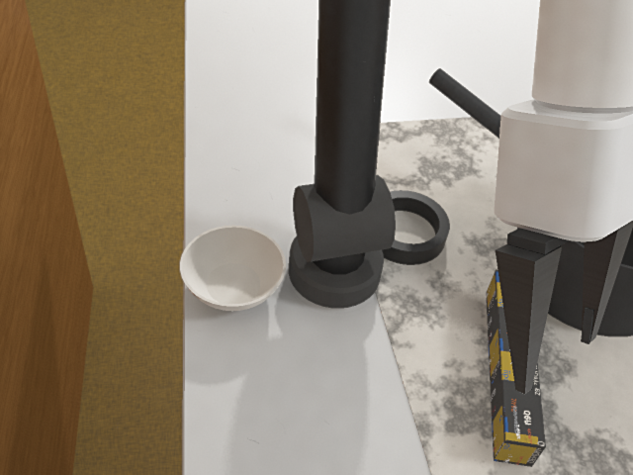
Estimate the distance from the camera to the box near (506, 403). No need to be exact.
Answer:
68 centimeters
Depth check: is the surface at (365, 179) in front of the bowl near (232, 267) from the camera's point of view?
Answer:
Yes
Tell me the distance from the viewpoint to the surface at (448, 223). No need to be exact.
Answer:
86 centimeters
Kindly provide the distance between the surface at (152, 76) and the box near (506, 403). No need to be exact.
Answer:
198 centimeters
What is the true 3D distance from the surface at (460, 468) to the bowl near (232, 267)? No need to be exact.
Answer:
32 centimeters
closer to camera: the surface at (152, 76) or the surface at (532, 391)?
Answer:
The surface at (532, 391)
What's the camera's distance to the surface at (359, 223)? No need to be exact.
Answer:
72 centimeters
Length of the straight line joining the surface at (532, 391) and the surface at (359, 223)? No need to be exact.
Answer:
23 centimeters
